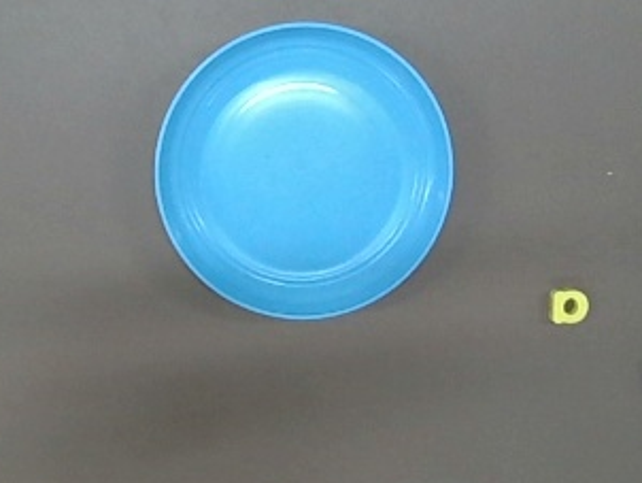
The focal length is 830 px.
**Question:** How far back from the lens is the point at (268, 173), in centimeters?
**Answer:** Somewhere near 56.0 cm.

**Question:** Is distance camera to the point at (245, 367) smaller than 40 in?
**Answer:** yes

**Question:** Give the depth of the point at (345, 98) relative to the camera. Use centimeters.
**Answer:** About 55.6 cm.

